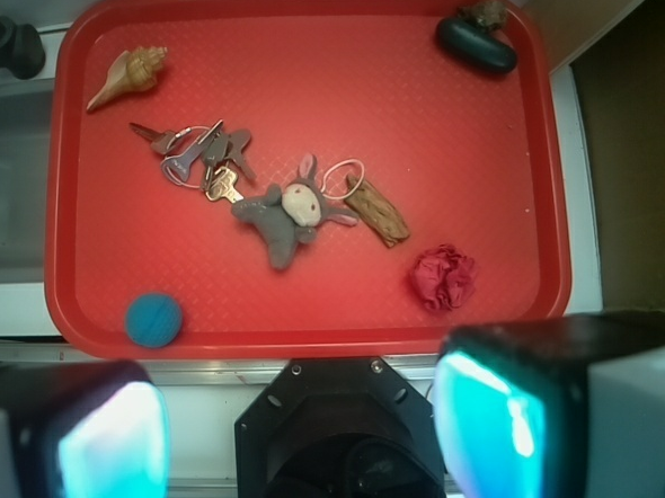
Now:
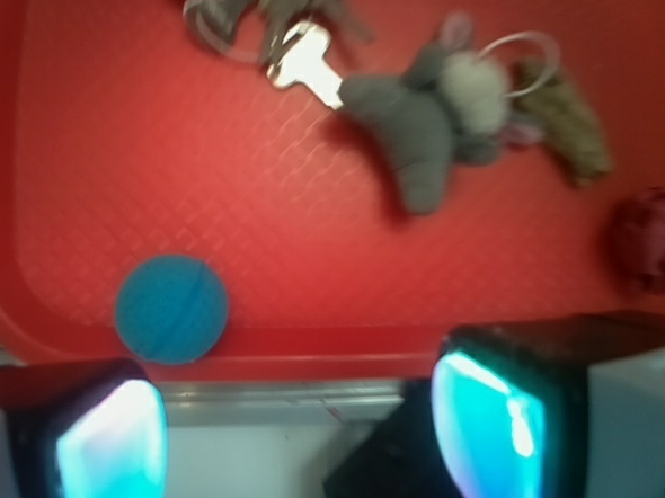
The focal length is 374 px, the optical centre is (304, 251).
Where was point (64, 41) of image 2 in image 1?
[100, 179]
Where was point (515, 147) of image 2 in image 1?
[345, 226]
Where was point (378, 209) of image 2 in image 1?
[266, 265]
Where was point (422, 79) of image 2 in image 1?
[271, 200]
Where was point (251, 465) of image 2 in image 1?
[198, 412]
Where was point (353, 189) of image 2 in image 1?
[252, 254]
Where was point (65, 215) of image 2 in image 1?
[101, 272]
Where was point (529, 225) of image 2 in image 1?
[355, 271]
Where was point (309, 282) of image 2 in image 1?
[228, 306]
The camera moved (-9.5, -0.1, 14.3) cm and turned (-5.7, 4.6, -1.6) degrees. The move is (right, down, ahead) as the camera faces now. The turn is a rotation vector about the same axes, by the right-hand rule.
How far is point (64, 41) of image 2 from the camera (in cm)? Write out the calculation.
In image 1: (100, 179)
Lens distortion: too large to triangulate
Depth by eye ≈ 17.0 cm
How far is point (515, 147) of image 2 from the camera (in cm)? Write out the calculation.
In image 1: (345, 226)
Lens distortion: too large to triangulate
Depth by eye ≈ 18.2 cm
